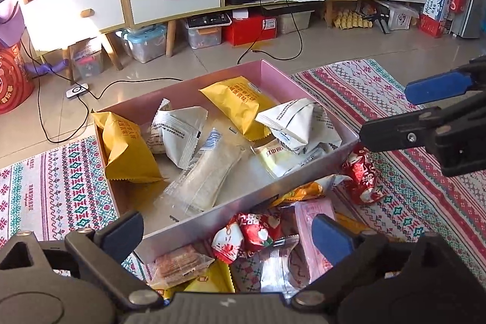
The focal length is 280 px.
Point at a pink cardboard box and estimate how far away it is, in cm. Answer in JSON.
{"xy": [256, 191], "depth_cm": 23.6}
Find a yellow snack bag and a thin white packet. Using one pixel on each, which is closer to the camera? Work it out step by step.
Yellow snack bag: pixel (235, 96), depth ≈ 32.9 cm
Thin white packet: pixel (174, 129), depth ≈ 29.7 cm
Comparison: 29.7 < 32.9
Answer: thin white packet
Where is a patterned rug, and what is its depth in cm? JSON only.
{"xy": [56, 192], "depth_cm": 29.0}
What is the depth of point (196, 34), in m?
1.14
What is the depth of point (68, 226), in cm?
26.2
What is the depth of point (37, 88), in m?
1.04
